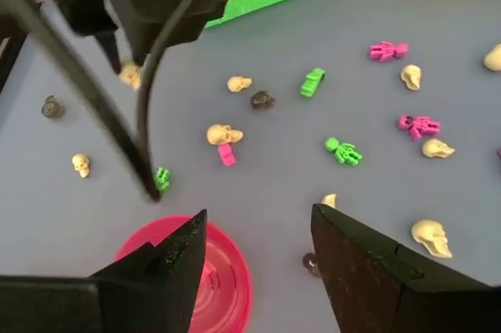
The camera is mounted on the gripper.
Q: Between the cream skull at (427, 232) and the pink cup, which has the larger pixel column number, counting from the image's left edge: the cream skull or the pink cup?
A: the cream skull
Q: If the frame were rotated by two half-turns, where would the pink cup sit relative to the cream skull, right or left?
A: left
